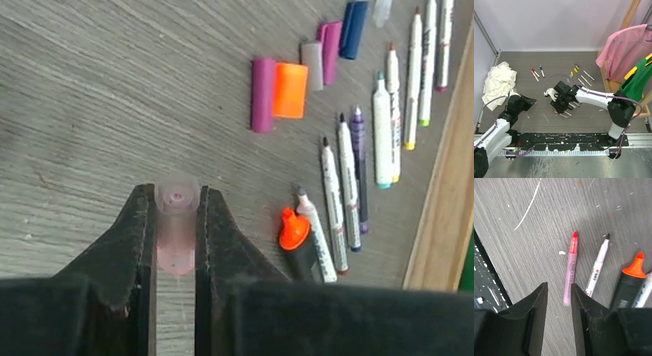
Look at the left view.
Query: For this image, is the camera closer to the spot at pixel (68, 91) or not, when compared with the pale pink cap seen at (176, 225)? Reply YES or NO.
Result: NO
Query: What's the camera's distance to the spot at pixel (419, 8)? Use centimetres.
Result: Approximately 45.7 centimetres
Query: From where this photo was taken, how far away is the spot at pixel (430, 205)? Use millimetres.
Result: Approximately 600 millimetres
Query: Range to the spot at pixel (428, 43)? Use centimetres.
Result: Approximately 47.9 centimetres
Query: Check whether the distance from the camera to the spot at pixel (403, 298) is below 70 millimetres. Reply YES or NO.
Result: YES
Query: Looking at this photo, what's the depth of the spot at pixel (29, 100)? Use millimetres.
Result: Approximately 165 millimetres
